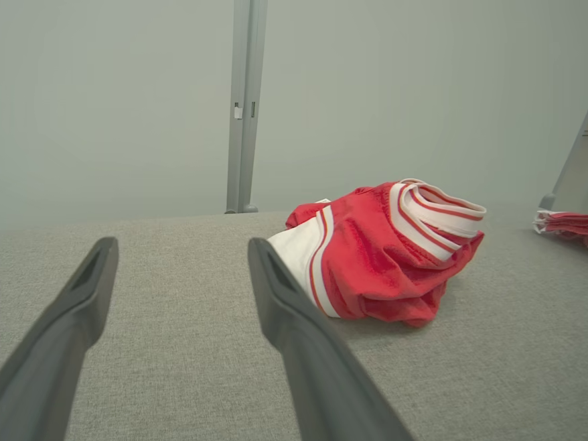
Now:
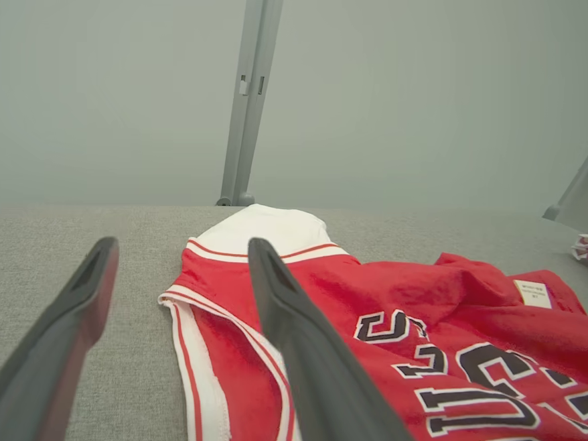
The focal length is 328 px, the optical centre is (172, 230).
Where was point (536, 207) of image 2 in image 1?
[530, 197]
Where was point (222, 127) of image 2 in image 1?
[221, 147]
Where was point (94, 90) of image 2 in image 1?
[109, 126]
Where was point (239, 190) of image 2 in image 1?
[243, 202]
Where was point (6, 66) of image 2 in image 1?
[34, 112]
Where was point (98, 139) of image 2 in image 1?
[115, 167]
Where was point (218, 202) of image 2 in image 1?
[224, 213]
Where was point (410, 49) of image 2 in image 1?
[384, 65]
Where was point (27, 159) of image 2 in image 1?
[54, 190]
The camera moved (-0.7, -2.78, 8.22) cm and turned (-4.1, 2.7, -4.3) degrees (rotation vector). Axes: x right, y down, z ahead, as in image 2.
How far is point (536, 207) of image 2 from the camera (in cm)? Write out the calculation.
Match in image 1: (530, 197)
Lens distortion: too large to triangulate
Depth by eye ≈ 89.7 cm
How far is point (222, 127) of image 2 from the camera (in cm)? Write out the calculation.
Match in image 1: (221, 147)
Lens distortion: small
Without the rotation = (221, 147) rotated by (4.1, -2.7, 4.3) degrees = (213, 126)
Disparity in x = 213 - 222 = -9 px, too small to triangulate
Depth by eye ≈ 69.8 cm
